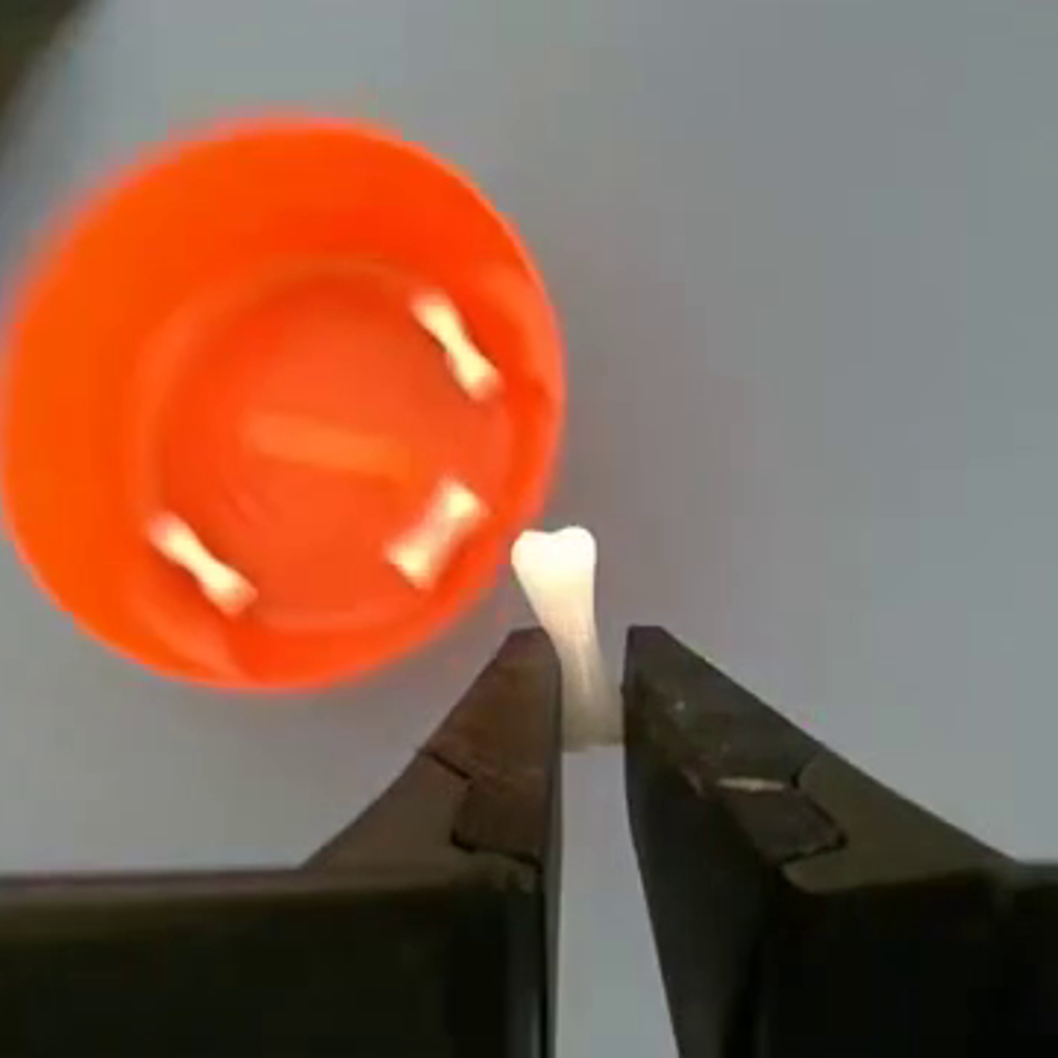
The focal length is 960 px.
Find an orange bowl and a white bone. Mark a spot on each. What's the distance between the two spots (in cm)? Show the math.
Orange bowl: pixel (74, 574), depth ≈ 19.4 cm
White bone: pixel (559, 601), depth ≈ 10.4 cm
Offset in the image plane ≈ 9.2 cm
Depth offset = 19.4 - 10.4 = 9.0 cm
Distance = √(offset in the image plane² + depth offset²) = √(9.2² + 9.0²) = 12.9 cm
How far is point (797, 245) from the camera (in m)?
0.230
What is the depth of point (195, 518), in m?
0.231
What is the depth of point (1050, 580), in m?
0.214
